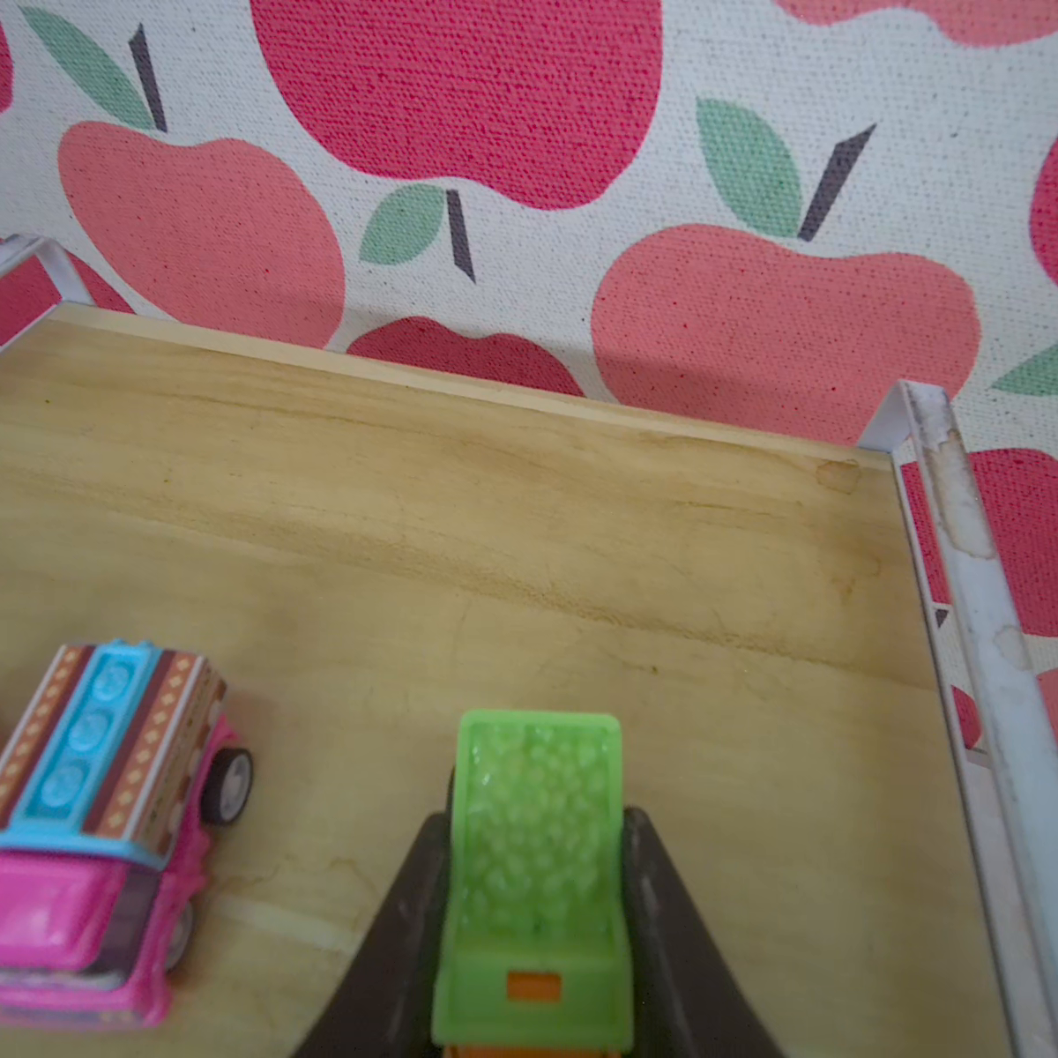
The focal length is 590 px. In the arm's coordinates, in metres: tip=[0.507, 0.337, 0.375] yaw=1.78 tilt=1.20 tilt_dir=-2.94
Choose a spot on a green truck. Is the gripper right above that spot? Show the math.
Green truck: at (533, 890)
Where the gripper would land: (530, 847)
Error right in the picture ≈ 0.001 m
Error up in the picture ≈ -0.007 m
Picture right, in the arm's axes = (cos(yaw), sin(yaw)) = (cos(1.78), sin(1.78)) = (-0.208, 0.978)
Picture up, in the arm's axes = (-sin(yaw), cos(yaw)) = (-0.978, -0.208)
Move = error right · picture right + error up · picture up = 0.001 · (-0.208, 0.978) + (-0.007) · (-0.978, -0.208) = (0.007, 0.002) m
Target = tip + move = (0.507, 0.337) + (0.007, 0.002) = (0.514, 0.339) m
Distance to move = √(0.007² + 0.002²) = 0.007 m
Lined up (within 0.02 m)? 0.007 < 0.02, so yes
